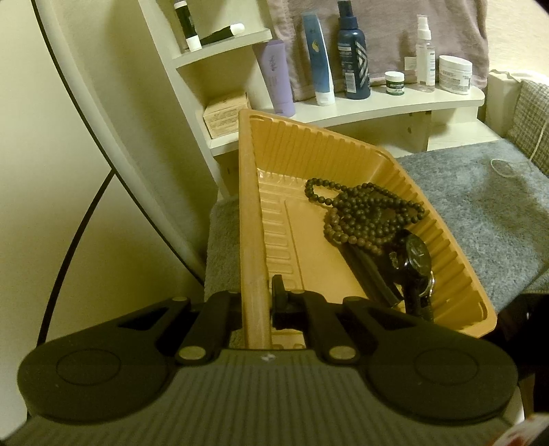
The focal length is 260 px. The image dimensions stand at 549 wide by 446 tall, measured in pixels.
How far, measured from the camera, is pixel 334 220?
25.1 centimetres

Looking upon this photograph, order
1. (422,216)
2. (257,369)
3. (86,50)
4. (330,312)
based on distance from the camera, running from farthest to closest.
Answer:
(86,50)
(422,216)
(330,312)
(257,369)

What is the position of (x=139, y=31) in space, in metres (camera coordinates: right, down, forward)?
(-0.185, -0.273, 0.256)

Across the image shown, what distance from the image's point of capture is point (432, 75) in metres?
0.28

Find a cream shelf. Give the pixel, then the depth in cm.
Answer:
(377, 103), 30.6 cm

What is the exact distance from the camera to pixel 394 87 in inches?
12.10

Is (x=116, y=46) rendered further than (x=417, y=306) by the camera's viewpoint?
Yes

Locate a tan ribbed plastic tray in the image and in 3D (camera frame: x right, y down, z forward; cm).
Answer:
[247, 206], at (-1.2, -0.8, 15.3)

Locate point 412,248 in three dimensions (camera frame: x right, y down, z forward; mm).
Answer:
(131, 26, 200)

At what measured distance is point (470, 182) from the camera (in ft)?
0.93

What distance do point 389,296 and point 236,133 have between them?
27.1 centimetres

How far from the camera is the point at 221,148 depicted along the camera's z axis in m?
0.32

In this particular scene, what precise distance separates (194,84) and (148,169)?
196 mm

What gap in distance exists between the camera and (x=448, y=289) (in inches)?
6.99

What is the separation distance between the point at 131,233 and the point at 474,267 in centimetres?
48.8

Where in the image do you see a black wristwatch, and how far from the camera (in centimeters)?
(415, 268), 18.9 centimeters

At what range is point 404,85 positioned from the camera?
33.4 centimetres

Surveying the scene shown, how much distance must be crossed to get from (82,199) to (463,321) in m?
0.45

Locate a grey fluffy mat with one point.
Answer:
(480, 213)

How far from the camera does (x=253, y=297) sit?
0.11 meters

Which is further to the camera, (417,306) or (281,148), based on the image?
(281,148)

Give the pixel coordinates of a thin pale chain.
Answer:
[492, 164]
